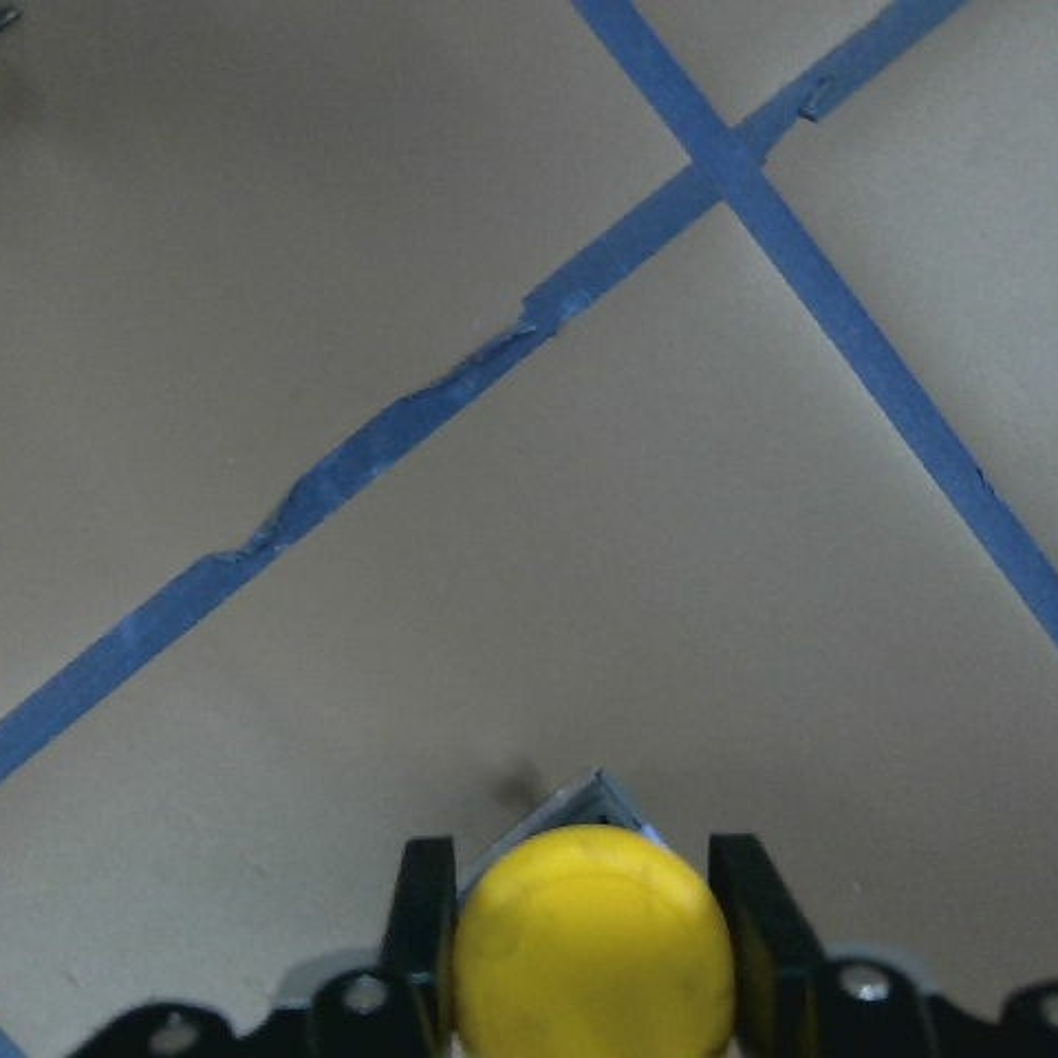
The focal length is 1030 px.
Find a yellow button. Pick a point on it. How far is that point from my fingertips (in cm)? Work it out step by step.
Where the fingertips would meet: at (580, 898), depth ~ 16.0 cm
Yellow button: at (589, 970), depth ~ 13.3 cm
Ahead = object depth - fingertip depth = 13.3 - 16.0 = -2.7 cm
Right of the fingertips ~ -0.1 cm
Down from the fingertips ~ 0.0 cm
Distance = sqrt(ahead**2 + right**2 + down**2) = sqrt((-2.7)**2 + (-0.1)**2 + 0.0**2) = 2.7 cm
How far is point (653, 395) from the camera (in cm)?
21.5
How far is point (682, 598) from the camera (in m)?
0.22
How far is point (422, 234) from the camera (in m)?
0.21
